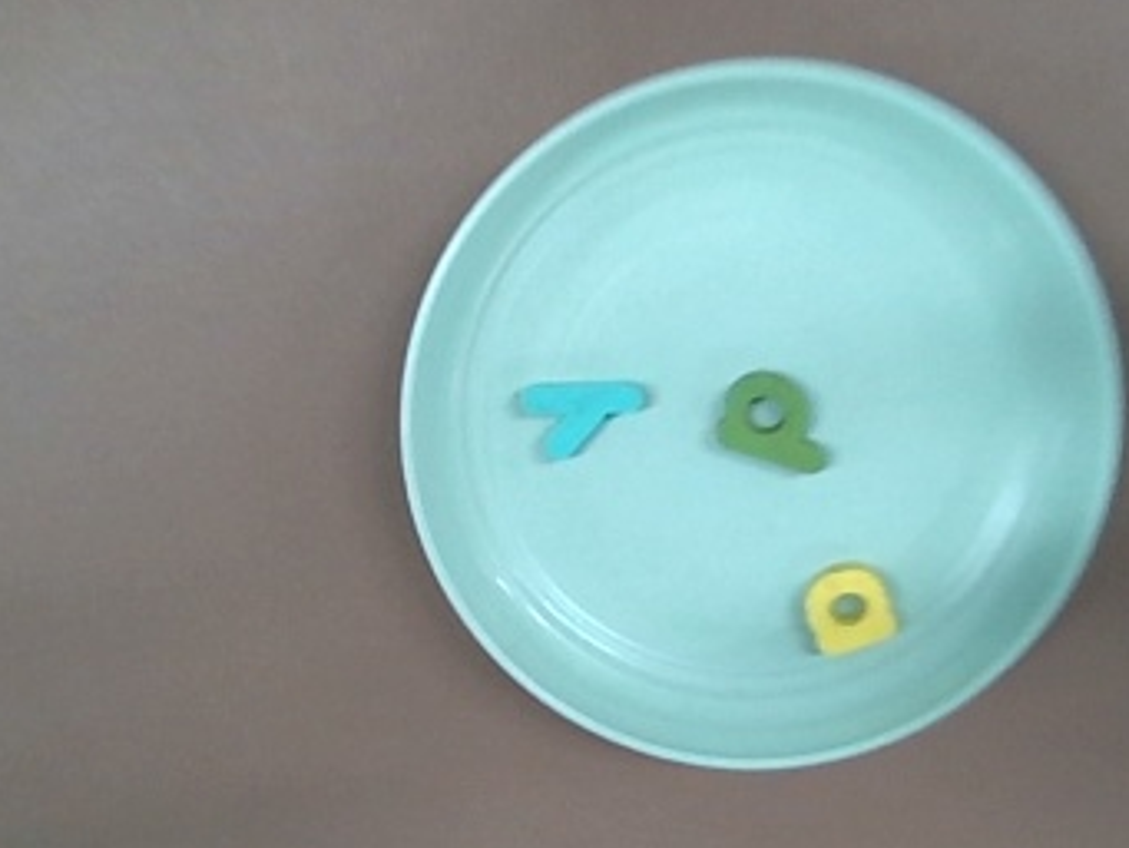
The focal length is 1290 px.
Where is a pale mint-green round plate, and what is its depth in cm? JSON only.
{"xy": [799, 216], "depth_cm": 35.9}
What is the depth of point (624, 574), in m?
0.387
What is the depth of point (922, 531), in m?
0.381
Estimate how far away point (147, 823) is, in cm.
42.3
